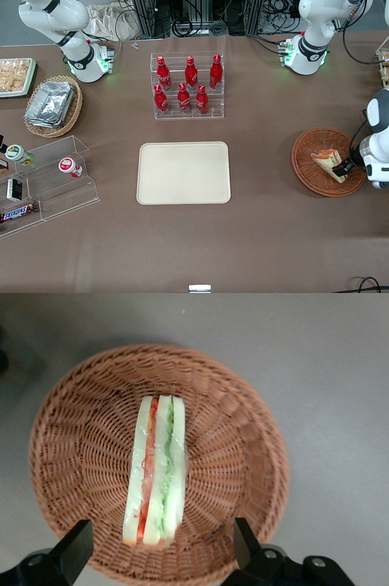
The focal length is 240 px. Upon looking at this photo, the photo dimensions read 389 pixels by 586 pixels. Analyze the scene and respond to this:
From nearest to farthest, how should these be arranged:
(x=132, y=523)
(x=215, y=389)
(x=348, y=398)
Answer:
(x=132, y=523) → (x=215, y=389) → (x=348, y=398)

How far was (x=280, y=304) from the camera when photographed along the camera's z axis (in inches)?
10.44

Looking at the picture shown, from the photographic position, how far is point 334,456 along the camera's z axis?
298 mm

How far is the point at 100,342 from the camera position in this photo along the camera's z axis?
291 millimetres

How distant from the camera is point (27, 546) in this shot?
37.2 cm

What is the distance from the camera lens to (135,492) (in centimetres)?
21.3

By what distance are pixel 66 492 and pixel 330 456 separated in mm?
336

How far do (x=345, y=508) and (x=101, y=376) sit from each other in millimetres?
340

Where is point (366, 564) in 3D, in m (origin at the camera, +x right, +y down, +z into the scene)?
(0.238, 0.172, 0.328)

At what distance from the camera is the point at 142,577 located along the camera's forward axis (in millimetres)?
307

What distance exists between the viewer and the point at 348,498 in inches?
12.16

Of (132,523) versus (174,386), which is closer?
(132,523)

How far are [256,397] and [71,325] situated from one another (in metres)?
0.234

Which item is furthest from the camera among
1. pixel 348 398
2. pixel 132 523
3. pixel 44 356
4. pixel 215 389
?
pixel 44 356

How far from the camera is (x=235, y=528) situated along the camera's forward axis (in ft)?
0.455

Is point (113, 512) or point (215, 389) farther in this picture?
point (113, 512)

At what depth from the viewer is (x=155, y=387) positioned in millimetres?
285

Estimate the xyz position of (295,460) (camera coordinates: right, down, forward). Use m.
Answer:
(0.128, 0.026, 0.303)

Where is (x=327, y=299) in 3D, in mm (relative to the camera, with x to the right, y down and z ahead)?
(144, -151, 261)

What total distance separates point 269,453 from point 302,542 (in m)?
0.165

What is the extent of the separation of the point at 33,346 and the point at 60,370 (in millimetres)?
42

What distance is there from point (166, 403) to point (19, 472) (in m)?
0.252

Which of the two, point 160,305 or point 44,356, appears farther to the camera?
point 44,356
